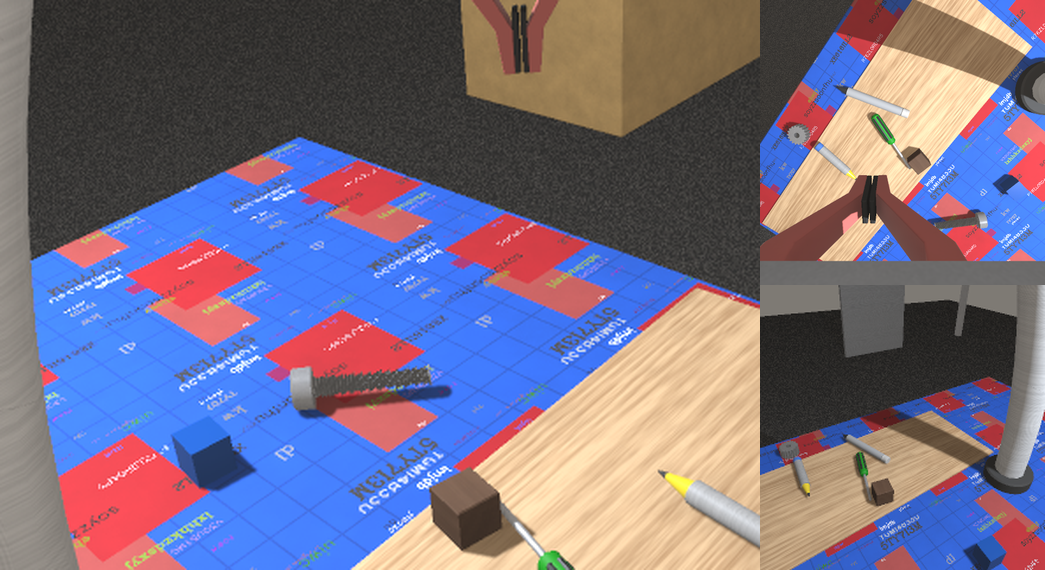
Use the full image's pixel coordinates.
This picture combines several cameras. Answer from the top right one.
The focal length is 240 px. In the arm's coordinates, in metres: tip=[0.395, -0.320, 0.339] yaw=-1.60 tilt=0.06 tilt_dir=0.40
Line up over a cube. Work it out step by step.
Cube: pixel (918, 162)
Going straight down, the gripper lands at: (891, 109)
Offset right in the picture ≈ 0.049 m
Offset up in the picture ≈ -0.092 m
Picture right, in the arm's axes = (cos(yaw), sin(yaw)) = (cos(-1.60), sin(-1.60)) = (-0.029, -1.000)
Picture up, in the arm's axes = (-sin(yaw), cos(yaw)) = (1.000, -0.029)
Move = offset right × picture right + offset up × picture up = 0.049 × (-0.029, -1.000) + (-0.092) × (1.000, -0.029) = (-0.093, -0.046) m
Goal = tip + move = (0.395, -0.320) + (-0.093, -0.046) = (0.302, -0.366) m
Distance to move = √((-0.093)² + (-0.046)²) = 0.104 m
Lined up before moving (within 0.02 m)? 0.104 ≥ 0.02, so no
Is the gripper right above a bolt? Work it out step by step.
Bolt: pixel (964, 221)
Going straight down, the gripper lands at: (891, 109)
Offset right in the picture ≈ 0.142 m
Offset up in the picture ≈ -0.220 m
Picture right, in the arm's axes = (cos(yaw), sin(yaw)) = (cos(-1.60), sin(-1.60)) = (-0.029, -1.000)
Picture up, in the arm's axes = (-sin(yaw), cos(yaw)) = (1.000, -0.029)
Move = offset right × picture right + offset up × picture up = 0.142 × (-0.029, -1.000) + (-0.220) × (1.000, -0.029) = (-0.224, -0.136) m
Goal = tip + move = (0.395, -0.320) + (-0.224, -0.136) = (0.171, -0.456) m
Distance to move = √((-0.224)² + (-0.136)²) = 0.262 m
Lined up (within 0.02 m)? 0.262 ≥ 0.02, so no
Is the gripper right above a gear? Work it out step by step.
Gear: pixel (798, 134)
Going straight down, the gripper lands at: (891, 109)
Offset right in the picture ≈ -0.178 m
Offset up in the picture ≈ -0.048 m
Picture right, in the arm's axes = (cos(yaw), sin(yaw)) = (cos(-1.60), sin(-1.60)) = (-0.029, -1.000)
Picture up, in the arm's axes = (-sin(yaw), cos(yaw)) = (1.000, -0.029)
Move = offset right × picture right + offset up × picture up = -0.178 × (-0.029, -1.000) + (-0.048) × (1.000, -0.029) = (-0.043, 0.179) m
Goal = tip + move = (0.395, -0.320) + (-0.043, 0.179) = (0.352, -0.141) m
Distance to move = √((-0.043)² + 0.179²) = 0.184 m
Lined up (within 0.02 m)? 0.184 ≥ 0.02, so no
